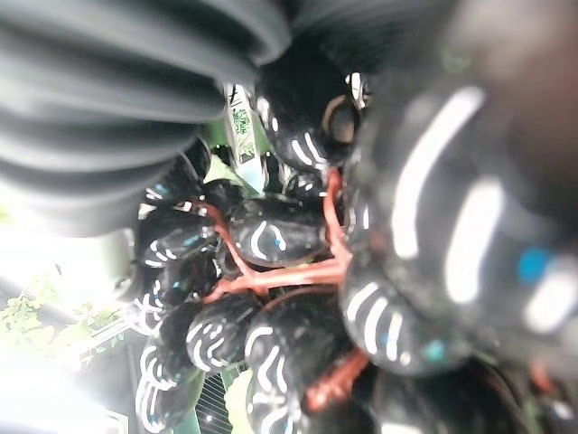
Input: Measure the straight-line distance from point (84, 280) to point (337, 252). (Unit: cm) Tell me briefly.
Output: Just about 6.6 cm.
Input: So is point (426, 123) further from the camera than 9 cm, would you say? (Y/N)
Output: N.
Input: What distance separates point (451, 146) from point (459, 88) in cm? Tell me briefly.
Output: Straight line: 0.8 cm.
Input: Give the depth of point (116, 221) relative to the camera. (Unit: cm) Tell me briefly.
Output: I'd say 7.0 cm.
